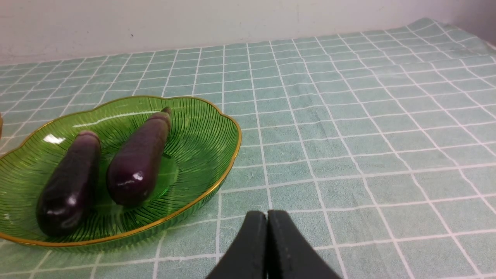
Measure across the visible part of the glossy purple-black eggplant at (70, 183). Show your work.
Real size ≈ 4.5 cm
Opposite edges: (51, 174), (94, 195)
Size in the image = √((94 - 51)² + (195 - 174)²) = 48 px
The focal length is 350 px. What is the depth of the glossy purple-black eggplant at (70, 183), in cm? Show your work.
Distance from the camera = focal length × real size / size in the image = 350 × 4.5 / 48 = 32.8 cm
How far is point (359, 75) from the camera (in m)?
0.565
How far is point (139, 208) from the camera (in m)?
0.342
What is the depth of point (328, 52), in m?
0.665
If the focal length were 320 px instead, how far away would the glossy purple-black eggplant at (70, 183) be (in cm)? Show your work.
Distance from the camera = focal length × real size / size in the image = 320 × 4.5 / 48 = 30.0 cm
